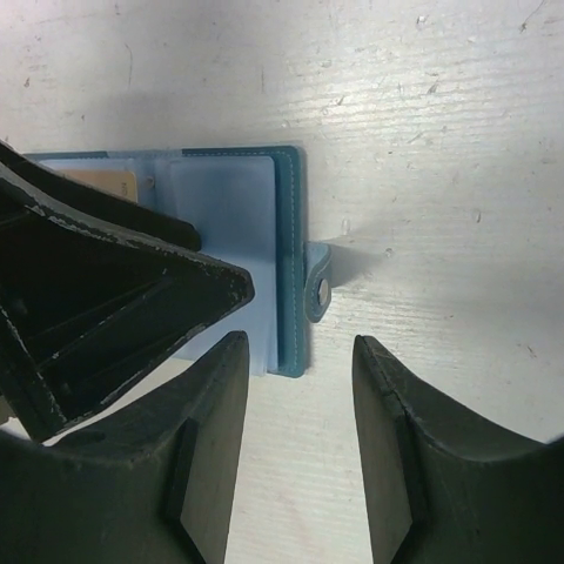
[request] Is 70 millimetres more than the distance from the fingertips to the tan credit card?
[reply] no
